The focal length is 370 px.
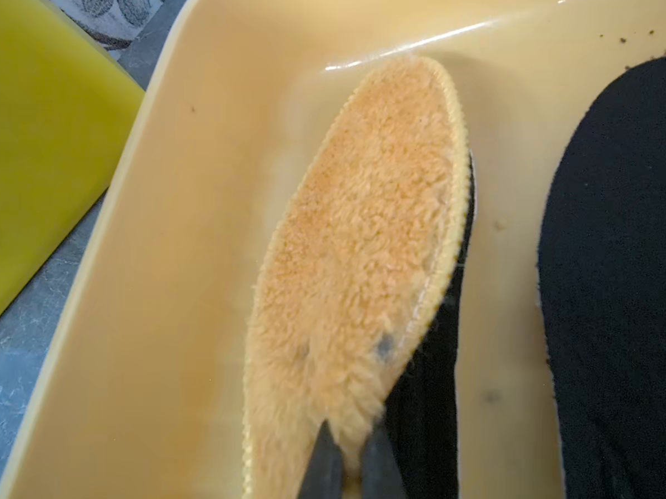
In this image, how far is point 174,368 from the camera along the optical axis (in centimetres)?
14.1

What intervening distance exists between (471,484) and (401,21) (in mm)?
176

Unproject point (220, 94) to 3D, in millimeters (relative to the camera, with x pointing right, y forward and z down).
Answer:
(-50, 167, -65)

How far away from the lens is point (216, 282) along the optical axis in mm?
158

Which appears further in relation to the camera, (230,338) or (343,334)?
(230,338)

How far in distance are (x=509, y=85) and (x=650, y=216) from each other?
0.073 metres

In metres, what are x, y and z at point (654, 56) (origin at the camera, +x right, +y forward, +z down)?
(0.117, 0.129, -0.065)

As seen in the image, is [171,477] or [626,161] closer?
[626,161]

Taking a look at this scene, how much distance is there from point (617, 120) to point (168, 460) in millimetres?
189

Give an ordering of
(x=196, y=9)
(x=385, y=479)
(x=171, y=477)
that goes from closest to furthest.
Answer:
(x=385, y=479), (x=171, y=477), (x=196, y=9)

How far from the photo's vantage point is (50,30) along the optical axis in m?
0.210

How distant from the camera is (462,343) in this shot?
0.129 m

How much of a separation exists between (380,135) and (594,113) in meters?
0.075

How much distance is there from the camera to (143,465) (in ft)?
0.427

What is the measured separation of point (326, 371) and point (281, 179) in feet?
0.360

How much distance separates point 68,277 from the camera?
0.259m

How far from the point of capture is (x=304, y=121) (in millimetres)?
192

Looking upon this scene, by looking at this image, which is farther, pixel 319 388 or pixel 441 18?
pixel 441 18

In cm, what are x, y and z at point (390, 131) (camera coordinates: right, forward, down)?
(2.0, 12.5, -3.8)

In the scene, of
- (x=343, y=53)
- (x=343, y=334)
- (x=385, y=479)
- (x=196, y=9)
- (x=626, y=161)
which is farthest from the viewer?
(x=343, y=53)

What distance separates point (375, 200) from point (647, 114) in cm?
9.5

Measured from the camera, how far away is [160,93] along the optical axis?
0.479 ft

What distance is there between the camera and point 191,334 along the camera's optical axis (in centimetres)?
14.8
